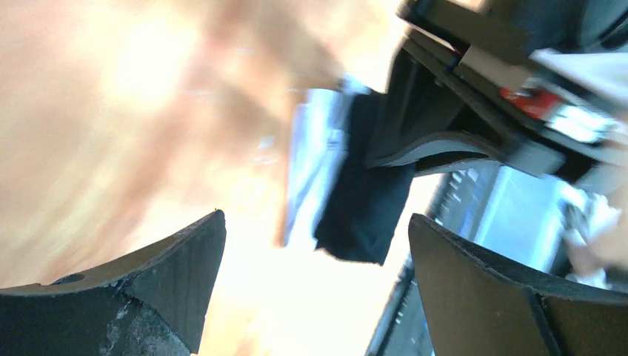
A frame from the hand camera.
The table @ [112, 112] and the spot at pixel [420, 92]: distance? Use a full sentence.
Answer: A straight line from the table @ [112, 112] to the spot at pixel [420, 92] would be 15.0 cm long.
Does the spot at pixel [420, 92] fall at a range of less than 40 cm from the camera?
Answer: Yes.
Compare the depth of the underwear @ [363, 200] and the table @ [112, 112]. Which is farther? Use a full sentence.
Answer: Between the table @ [112, 112] and the underwear @ [363, 200], the one that lies farther from the camera is the underwear.
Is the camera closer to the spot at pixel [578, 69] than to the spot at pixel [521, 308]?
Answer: No.
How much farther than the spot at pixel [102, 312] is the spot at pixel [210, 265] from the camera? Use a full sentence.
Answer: The depth of the spot at pixel [210, 265] exceeds that of the spot at pixel [102, 312] by 6.6 cm.
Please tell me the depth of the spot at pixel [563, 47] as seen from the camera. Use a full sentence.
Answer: From where the picture was taken, the spot at pixel [563, 47] is about 10.8 cm away.
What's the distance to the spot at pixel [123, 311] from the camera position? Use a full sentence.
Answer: Along the camera's viewing axis, the spot at pixel [123, 311] is 7.1 cm out.
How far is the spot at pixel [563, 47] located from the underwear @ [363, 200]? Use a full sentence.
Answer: The estimated distance from the underwear @ [363, 200] to the spot at pixel [563, 47] is 12.5 cm.
